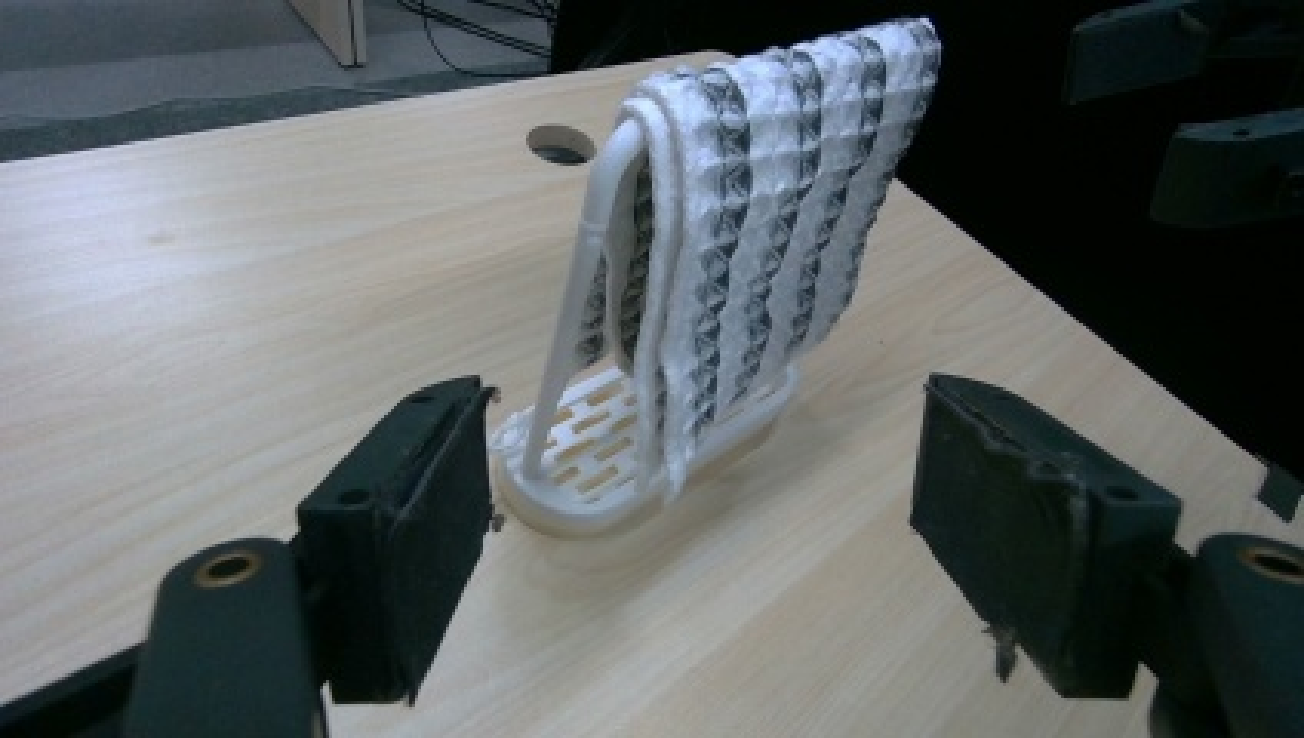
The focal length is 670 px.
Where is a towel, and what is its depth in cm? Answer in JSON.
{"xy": [776, 130], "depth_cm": 17.9}
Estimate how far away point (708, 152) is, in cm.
16.2
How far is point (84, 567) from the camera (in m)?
0.238
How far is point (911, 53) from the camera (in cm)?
21.6
